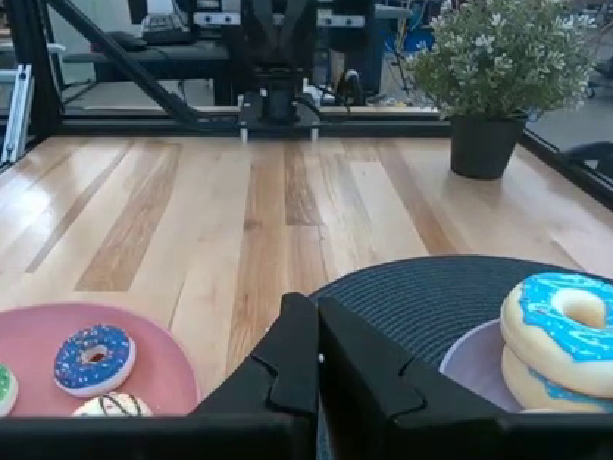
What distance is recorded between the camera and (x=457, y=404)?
6.2cm

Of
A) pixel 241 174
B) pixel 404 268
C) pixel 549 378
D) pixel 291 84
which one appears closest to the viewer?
pixel 549 378

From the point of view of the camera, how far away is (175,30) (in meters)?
1.102

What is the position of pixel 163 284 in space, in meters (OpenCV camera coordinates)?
(-0.118, 0.045, 0.386)

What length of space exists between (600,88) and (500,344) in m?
5.166

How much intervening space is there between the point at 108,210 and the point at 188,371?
0.938ft

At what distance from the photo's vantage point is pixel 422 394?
6.4cm

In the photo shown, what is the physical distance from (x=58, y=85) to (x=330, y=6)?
0.451 m

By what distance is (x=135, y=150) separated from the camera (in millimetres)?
661

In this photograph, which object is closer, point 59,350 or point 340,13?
point 59,350

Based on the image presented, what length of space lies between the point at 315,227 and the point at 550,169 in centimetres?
35.8

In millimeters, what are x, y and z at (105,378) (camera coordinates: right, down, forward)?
(-117, 86, 268)

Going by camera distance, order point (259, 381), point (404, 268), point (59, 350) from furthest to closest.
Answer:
1. point (404, 268)
2. point (59, 350)
3. point (259, 381)

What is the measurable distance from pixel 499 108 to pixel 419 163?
13.2 centimetres

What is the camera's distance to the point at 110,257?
0.418 metres

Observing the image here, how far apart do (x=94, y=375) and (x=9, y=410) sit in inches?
1.91

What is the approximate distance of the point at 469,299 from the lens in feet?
1.260

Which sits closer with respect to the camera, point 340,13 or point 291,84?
point 340,13

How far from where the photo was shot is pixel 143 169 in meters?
0.597

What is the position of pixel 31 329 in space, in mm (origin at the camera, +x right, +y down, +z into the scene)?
(-180, 66, 299)

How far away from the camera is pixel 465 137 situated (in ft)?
1.917

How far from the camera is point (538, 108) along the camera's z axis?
529 mm

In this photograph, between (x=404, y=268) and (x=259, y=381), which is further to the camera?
(x=404, y=268)
